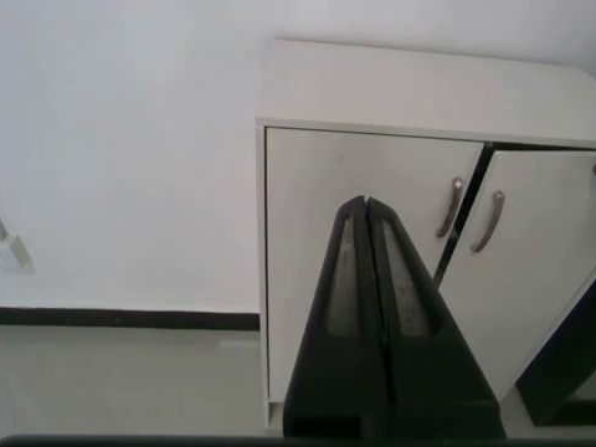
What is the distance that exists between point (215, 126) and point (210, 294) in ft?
1.45

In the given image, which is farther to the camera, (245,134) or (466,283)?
(245,134)

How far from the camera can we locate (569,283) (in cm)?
56.8

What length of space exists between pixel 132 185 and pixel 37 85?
0.21 m

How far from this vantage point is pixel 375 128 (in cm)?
40.6

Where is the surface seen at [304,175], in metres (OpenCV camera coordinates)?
(0.008, -0.051, 0.438)

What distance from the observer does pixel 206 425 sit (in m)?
0.90

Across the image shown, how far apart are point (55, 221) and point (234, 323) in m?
0.46

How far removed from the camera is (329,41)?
617 millimetres

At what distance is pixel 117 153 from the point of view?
0.75 metres

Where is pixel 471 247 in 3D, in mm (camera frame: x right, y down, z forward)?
(229, 32, 518)

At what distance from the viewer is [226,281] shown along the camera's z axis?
951mm

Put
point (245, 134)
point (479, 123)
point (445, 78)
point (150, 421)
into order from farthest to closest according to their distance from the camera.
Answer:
point (150, 421) → point (245, 134) → point (445, 78) → point (479, 123)

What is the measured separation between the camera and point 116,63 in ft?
2.13

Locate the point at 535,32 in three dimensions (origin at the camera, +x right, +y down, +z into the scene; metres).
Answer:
(0.368, -0.296, 0.599)

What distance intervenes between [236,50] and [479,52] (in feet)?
1.25

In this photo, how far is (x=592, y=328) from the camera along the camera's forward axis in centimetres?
71.5

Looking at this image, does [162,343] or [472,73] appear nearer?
[472,73]

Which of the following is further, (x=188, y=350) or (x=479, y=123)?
(x=188, y=350)

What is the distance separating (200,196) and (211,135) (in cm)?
13.5

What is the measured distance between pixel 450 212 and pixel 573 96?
24.9 centimetres

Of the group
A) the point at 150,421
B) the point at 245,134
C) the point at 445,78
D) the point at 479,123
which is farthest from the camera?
the point at 150,421

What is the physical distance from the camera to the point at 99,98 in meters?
0.69
